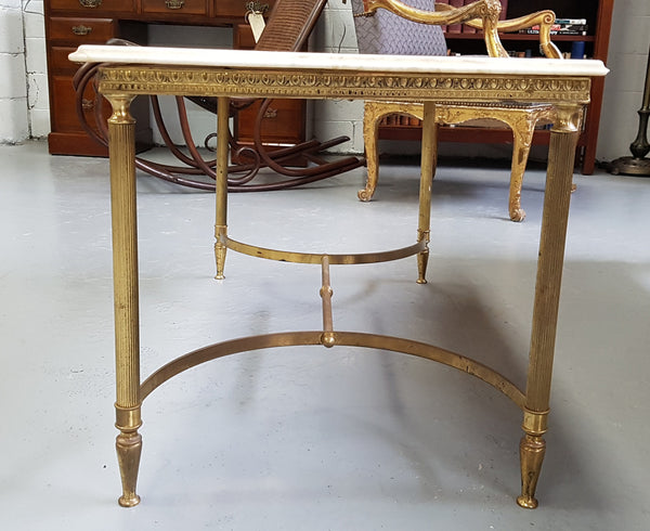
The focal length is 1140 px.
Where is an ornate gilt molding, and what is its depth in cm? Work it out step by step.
Position in the image: (342, 87)
Edge pixels: (100, 78), (585, 91)
Size in pixels = sqrt((585 - 100)^2 + (91 - 78)^2) = 485 px
Real size: about 43.8 cm
Depth = focal length * real size / size in pixels = 1140 * 43.8 / 485 = 103.0 cm
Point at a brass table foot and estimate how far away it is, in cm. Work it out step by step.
Position in the image: (129, 465)
Edge pixels: (129, 431), (129, 506)
Size in pixels = 506 - 431 = 75 px
Real size: about 7.1 cm
Depth = focal length * real size / size in pixels = 1140 * 7.1 / 75 = 107.9 cm
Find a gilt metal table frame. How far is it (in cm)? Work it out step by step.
Position in the image: (335, 85)
Edge pixels: (114, 197), (564, 206)
Size in pixels = sqrt((564 - 114)^2 + (206 - 197)^2) = 450 px
Real size: about 40.9 cm
Depth = focal length * real size / size in pixels = 1140 * 40.9 / 450 = 103.6 cm
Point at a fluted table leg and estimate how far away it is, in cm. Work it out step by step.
Position in the image: (125, 293)
Edge pixels: (121, 94), (131, 504)
Size in pixels = sqrt((131 - 121)^2 + (504 - 94)^2) = 410 px
Real size: about 38.6 cm
Depth = focal length * real size / size in pixels = 1140 * 38.6 / 410 = 107.3 cm
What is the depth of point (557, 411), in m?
1.319
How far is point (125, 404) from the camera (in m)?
1.095
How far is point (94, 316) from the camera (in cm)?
161.5
